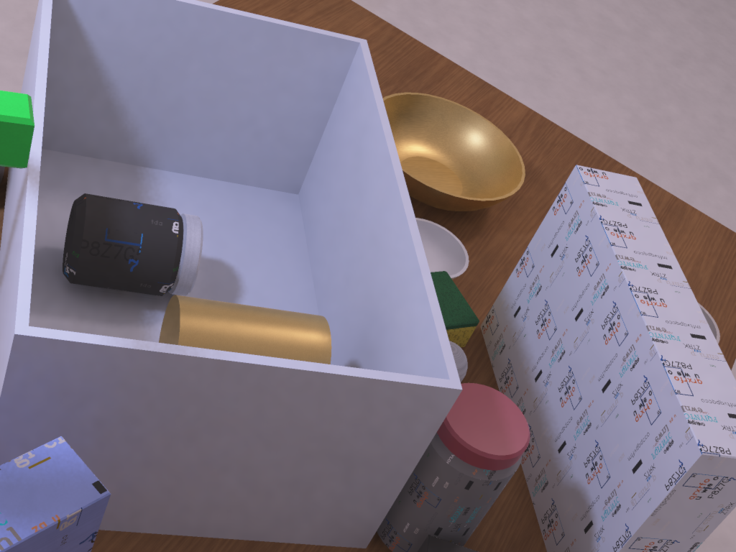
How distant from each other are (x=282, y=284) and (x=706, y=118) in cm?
225.4

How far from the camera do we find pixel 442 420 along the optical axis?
0.715m

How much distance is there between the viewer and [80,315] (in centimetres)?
86.2

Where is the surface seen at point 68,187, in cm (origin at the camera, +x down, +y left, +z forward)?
(-7.3, 24.7, 95.9)

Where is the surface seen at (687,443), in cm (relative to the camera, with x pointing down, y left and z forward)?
(10.4, -19.8, 72.1)

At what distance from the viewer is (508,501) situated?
88.2 centimetres

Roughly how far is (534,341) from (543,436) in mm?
80

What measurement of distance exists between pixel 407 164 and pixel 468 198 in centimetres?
10.8

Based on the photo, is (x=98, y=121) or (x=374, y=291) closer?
(x=374, y=291)

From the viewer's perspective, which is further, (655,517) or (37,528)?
(655,517)

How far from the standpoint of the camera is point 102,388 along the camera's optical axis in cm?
64.8

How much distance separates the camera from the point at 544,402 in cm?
89.4

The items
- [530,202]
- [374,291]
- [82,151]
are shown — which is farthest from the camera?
[530,202]

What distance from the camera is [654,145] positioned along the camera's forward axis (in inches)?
109.14

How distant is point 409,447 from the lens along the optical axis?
28.71 inches

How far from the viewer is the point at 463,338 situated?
97.9 centimetres

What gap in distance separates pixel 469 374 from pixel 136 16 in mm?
394

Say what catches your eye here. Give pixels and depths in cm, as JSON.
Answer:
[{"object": "bowl", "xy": [452, 153], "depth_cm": 119.0}]
